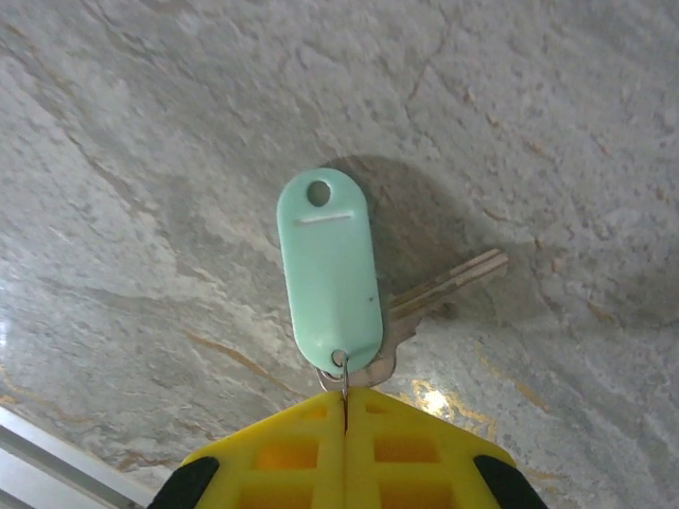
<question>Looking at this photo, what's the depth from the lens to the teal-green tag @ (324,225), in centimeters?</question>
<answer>9.1 centimeters</answer>
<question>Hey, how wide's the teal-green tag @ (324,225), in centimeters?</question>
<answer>2.0 centimeters</answer>
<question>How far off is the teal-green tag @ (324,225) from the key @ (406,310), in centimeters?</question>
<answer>3.2 centimeters</answer>
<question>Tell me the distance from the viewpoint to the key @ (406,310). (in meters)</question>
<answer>0.105 meters</answer>
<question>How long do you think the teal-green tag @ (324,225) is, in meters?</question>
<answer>0.041 meters</answer>
